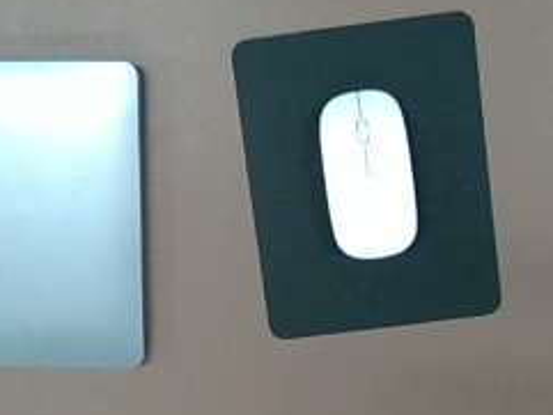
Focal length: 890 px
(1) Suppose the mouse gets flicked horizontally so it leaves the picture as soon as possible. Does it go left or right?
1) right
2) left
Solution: 1
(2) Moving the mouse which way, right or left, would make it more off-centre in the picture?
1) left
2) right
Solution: 2
